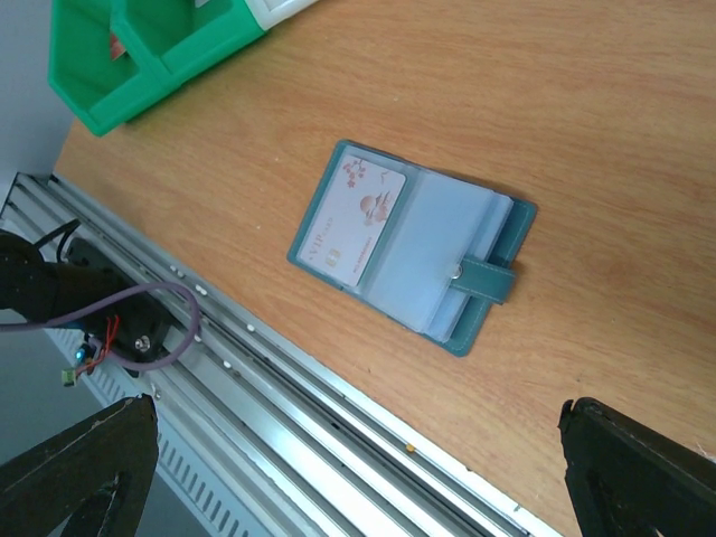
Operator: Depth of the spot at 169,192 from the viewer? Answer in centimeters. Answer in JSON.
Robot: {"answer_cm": 44.3}
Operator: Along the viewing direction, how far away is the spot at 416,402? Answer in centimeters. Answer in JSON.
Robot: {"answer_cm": 28.3}
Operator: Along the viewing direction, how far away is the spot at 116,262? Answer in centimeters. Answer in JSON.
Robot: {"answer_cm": 46.1}
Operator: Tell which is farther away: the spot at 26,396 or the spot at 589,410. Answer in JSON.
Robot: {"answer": "spot at 26,396"}
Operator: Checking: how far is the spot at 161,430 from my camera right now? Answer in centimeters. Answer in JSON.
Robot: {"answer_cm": 39.0}
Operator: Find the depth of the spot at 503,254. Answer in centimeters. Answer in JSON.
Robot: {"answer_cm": 26.4}
